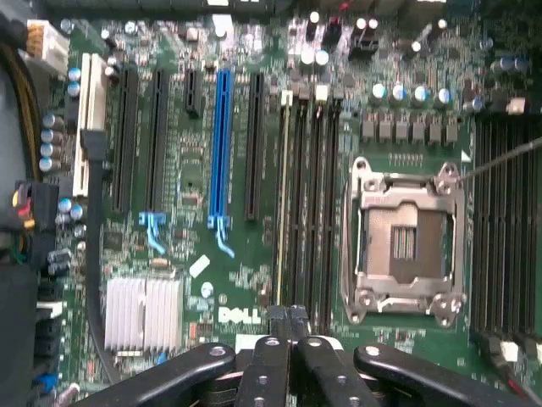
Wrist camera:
How long would a straight line from the silver heat sink @ [142, 313] to the spot at [537, 214] be? Tell me briefly. (Use "none" if it's out of view.) Around 0.252 m.
Let me check the distance from the spot at [122, 188] to the empty processor socket @ [406, 242]. Tell me briefly. (Use "none" if it's out of view.) That's roughly 0.178 m.
